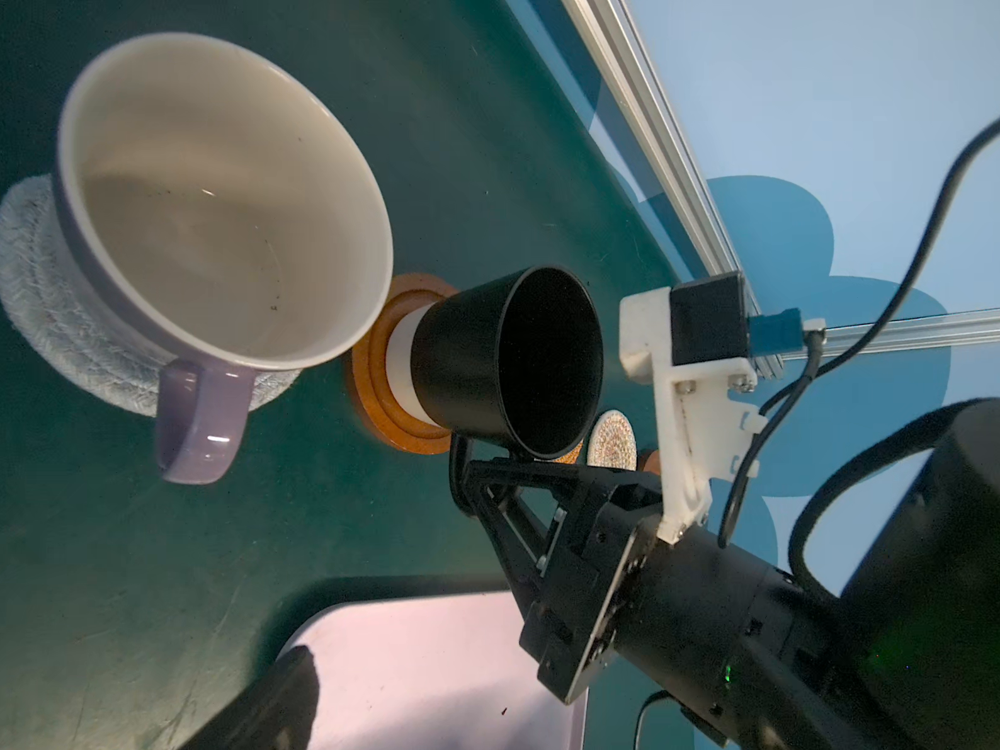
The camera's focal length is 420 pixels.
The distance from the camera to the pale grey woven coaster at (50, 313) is 0.150 m.
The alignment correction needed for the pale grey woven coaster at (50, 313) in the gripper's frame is 0.165 m to the left and 0.052 m up.
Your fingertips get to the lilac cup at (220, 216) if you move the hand 0.131 m to the left, 0.078 m up and 0.145 m forward.
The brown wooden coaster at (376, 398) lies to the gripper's left.
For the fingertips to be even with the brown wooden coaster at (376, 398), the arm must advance 0.160 m.
